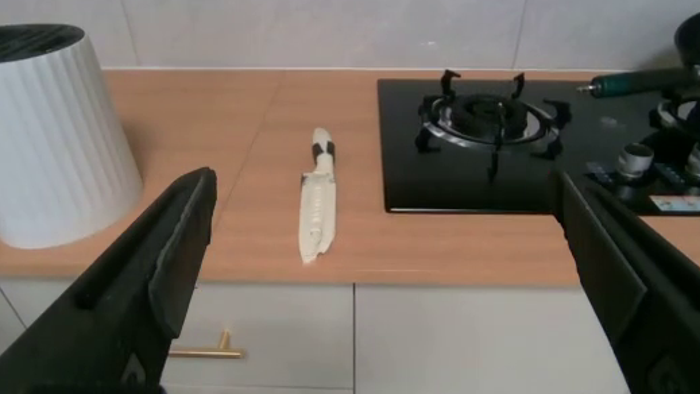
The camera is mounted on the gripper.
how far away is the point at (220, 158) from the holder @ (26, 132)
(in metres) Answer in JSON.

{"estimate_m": 0.231}

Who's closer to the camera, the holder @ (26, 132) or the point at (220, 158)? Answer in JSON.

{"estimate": "holder @ (26, 132)"}

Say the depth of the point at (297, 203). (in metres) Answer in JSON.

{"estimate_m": 0.527}

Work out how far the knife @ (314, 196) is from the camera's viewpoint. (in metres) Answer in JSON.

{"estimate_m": 0.520}

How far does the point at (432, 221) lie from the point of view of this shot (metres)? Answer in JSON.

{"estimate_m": 0.503}

